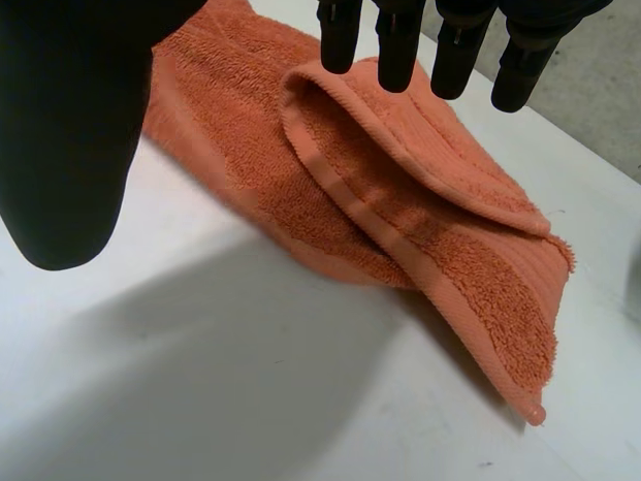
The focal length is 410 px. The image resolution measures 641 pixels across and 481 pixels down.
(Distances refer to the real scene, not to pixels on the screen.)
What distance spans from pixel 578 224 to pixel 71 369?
384mm

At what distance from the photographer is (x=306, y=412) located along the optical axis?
142 mm

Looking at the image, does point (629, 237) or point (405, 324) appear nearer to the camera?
point (405, 324)

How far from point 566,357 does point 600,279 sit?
0.112 m

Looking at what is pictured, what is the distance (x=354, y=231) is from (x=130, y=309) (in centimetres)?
10.9

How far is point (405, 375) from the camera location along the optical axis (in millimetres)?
169

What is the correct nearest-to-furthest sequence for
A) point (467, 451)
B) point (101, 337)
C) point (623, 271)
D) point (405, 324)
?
point (101, 337)
point (467, 451)
point (405, 324)
point (623, 271)

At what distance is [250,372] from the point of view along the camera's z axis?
143 mm

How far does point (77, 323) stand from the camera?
5.15 inches

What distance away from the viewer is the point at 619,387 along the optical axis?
220mm

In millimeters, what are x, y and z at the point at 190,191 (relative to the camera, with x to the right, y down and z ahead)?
(-61, -23, 192)

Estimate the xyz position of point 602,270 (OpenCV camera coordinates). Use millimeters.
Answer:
(216, 23, 308)

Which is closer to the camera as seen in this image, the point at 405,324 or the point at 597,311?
the point at 405,324

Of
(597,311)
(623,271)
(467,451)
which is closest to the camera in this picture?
(467,451)

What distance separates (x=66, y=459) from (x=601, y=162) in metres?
0.656

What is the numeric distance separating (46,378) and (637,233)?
492 mm

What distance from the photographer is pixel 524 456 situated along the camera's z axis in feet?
0.542

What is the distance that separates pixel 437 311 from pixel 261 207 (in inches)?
3.96

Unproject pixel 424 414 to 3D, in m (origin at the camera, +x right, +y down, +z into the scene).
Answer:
(0.041, 0.068, 0.160)

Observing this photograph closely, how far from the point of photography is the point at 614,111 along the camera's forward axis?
54.9 cm

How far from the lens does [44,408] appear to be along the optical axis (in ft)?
0.369

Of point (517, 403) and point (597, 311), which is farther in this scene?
point (597, 311)

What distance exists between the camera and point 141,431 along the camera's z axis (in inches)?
4.64
